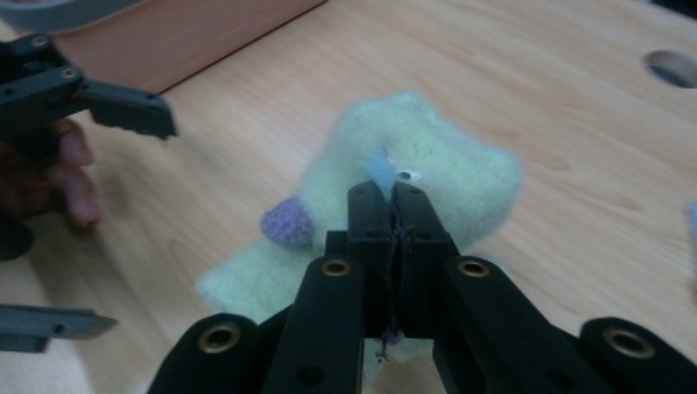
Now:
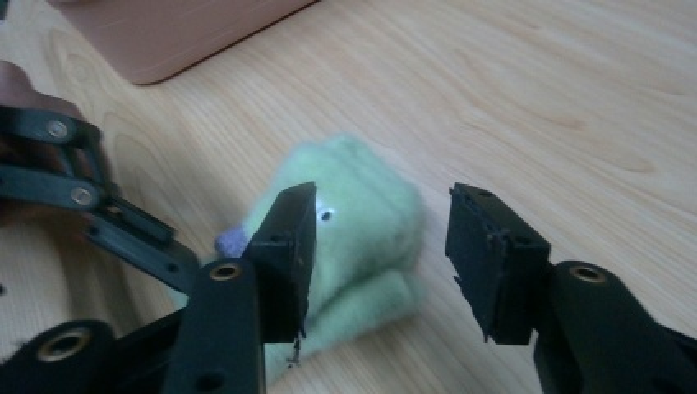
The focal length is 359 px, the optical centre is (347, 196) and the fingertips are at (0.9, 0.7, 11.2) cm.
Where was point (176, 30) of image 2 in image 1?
[154, 57]
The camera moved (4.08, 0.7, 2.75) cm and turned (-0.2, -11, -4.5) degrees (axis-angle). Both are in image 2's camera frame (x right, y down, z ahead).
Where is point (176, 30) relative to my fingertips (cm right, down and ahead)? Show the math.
Match in image 1: (154, 57)
Lens distortion: small
With the camera's turn undone = (154, 57) rotated by (0.2, 11, 4.5) degrees = (246, 55)
Parallax in x = 246 - 176 = 70 px
Pixels from centre = 246 - 347 = -101 px
Depth = (focal length * move right - pixels from centre * move ahead) / parallax = (359 * 4.08 - (-101) * 2.75) / 70 = (1464.72 - (-277.75)) / 70 = 1742.47 / 70 = 24.9 cm
Right of the camera ≈ -12.0 cm
Down from the camera ≈ -11.7 cm
From the fingertips = (right, down, depth) - fingertips = (-12.0, -11.7, 24.9) - (0.9, 0.7, 11.2) = (-12.9, -12.4, 13.7) cm
Between the fingers? no
